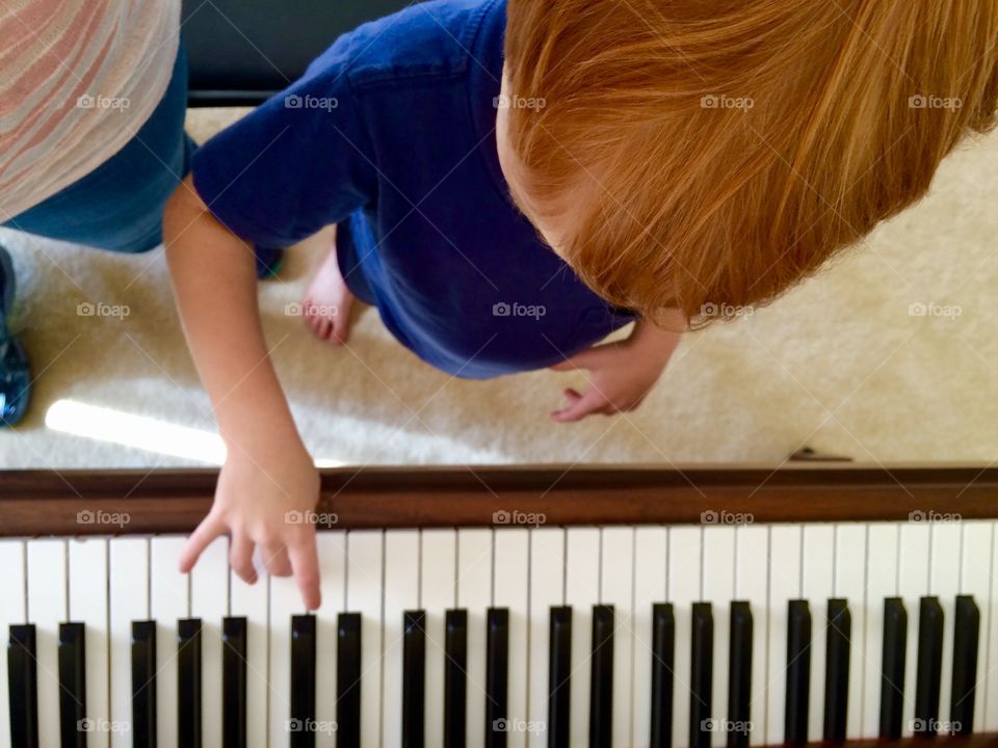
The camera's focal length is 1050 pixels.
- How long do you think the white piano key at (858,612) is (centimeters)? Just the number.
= 14.3
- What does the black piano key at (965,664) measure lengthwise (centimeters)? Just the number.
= 9.3
